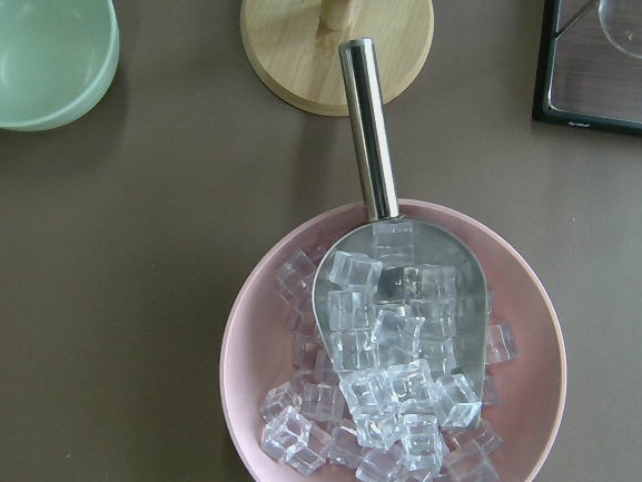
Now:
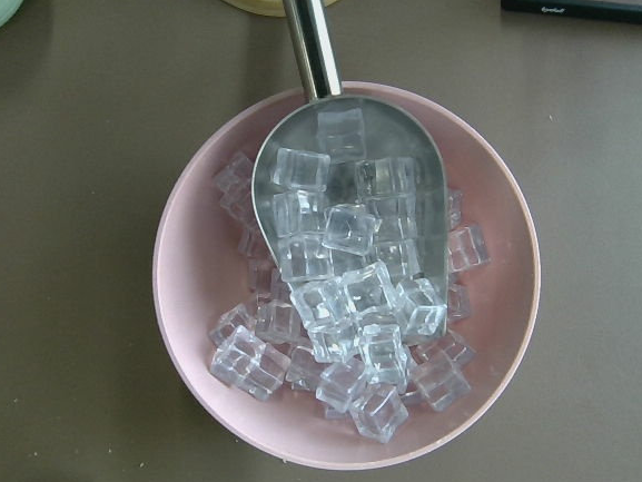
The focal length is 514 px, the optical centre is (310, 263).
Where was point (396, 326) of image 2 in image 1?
[434, 418]
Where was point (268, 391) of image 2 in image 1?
[310, 466]
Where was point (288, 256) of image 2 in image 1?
[339, 347]
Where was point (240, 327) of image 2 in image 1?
[290, 408]
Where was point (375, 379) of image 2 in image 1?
[413, 465]
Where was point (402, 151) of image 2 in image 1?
[445, 260]
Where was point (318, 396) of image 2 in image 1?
[358, 475]
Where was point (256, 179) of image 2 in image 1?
[317, 278]
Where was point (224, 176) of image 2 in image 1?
[282, 268]
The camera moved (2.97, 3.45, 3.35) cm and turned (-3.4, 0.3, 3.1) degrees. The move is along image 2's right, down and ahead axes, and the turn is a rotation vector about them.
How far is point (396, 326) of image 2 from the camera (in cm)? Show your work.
Same point in image 1: (434, 418)
Lens distortion: small
With the camera's turn undone = (434, 418) rotated by (3.4, -0.3, -3.1) degrees = (437, 378)
Parallax in y = 378 − 326 = 52 px
Pixels from centre = 378 − 263 = 115 px
Depth = (focal length × move down − pixels from centre × move ahead) ÷ parallax = (514 × 3.45 − 115 × 3.35) ÷ 52 = (1773.3 − 385.25) ÷ 52 = 1388.05 ÷ 52 = 26.7 cm
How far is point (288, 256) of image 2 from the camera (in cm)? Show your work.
Same point in image 1: (339, 347)
Lens distortion: small
With the camera's turn undone = (339, 347) rotated by (3.4, -0.3, -3.1) degrees = (340, 314)
Parallax in y = 314 − 256 = 58 px
Pixels from centre = 314 − 263 = 51 px
Depth = (focal length × move down − pixels from centre × move ahead) ÷ parallax = (514 × 3.45 − 51 × 3.35) ÷ 58 = (1773.3 − 170.85) ÷ 58 = 1602.45 ÷ 58 = 27.6 cm
